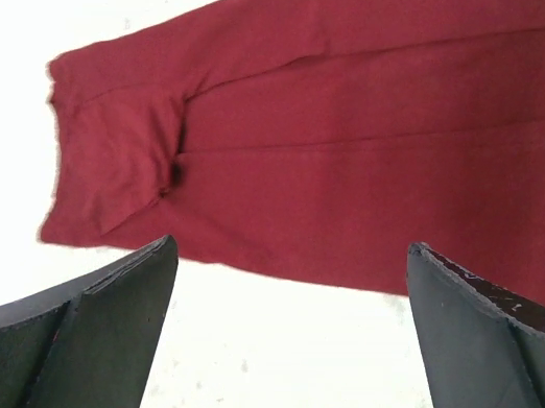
Query: Ignoring left-right and up-down, how far ahead of the fingers along the tool axis is the cloth at (x=364, y=105)?
A. 31.4 centimetres
B. 18.2 centimetres
C. 93.6 centimetres
D. 54.2 centimetres
Result: B.
Query: Figure out whether the cloth at (x=364, y=105) lies left or right of the hand.
A. left
B. right
Result: B.
